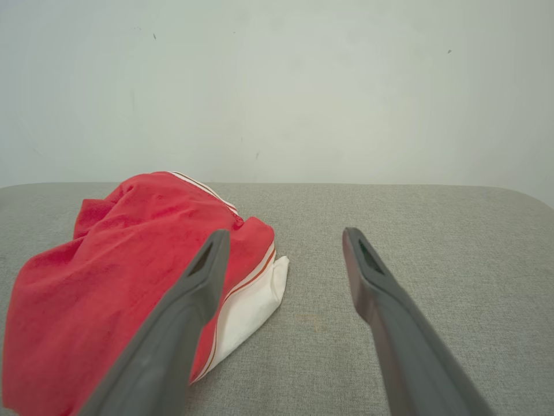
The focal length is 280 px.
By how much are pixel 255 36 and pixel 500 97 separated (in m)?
0.508

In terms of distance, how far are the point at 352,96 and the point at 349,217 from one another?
342 millimetres

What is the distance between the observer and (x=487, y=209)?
37.4cm

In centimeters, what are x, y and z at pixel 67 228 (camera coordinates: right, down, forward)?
(-27.3, 2.7, 37.9)

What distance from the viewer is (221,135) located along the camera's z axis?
67.2cm

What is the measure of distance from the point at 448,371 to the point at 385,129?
626mm

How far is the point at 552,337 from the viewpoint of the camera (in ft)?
0.636

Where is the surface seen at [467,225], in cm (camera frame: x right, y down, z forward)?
(24.0, 2.1, 33.4)

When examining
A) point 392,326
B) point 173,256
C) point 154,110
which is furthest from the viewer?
point 154,110

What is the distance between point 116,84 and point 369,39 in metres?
0.549

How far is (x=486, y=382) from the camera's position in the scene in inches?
6.82

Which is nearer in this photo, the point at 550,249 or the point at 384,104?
the point at 550,249

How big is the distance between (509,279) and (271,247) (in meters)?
0.234

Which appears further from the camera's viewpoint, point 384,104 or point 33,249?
point 384,104

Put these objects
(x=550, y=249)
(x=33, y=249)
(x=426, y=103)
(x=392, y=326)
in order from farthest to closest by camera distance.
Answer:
(x=426, y=103)
(x=33, y=249)
(x=550, y=249)
(x=392, y=326)

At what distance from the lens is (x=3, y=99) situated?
2.359 feet

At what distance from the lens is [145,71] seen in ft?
2.095

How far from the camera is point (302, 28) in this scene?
0.558 m

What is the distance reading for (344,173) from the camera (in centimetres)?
66.2

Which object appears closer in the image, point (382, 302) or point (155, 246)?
point (382, 302)

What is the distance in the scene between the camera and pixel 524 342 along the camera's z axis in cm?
19.3

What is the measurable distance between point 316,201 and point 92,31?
0.607 metres

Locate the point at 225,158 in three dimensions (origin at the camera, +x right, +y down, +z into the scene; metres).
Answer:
(-0.121, -0.118, 0.695)
